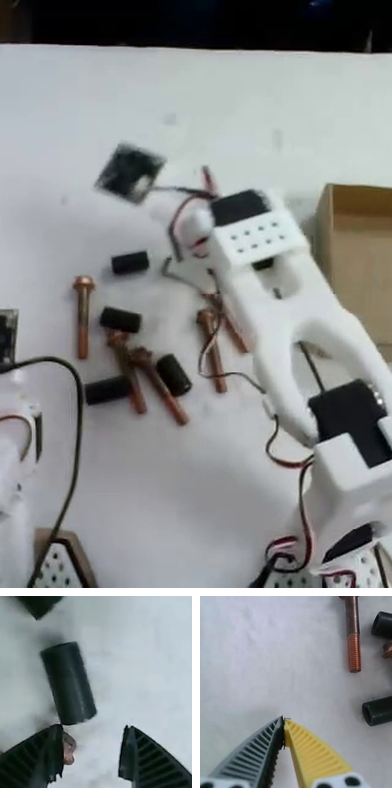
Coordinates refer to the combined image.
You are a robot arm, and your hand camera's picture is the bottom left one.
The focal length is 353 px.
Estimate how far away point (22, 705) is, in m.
0.166
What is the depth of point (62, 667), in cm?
15.1
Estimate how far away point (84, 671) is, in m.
0.157
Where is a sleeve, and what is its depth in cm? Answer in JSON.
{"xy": [67, 683], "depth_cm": 15.2}
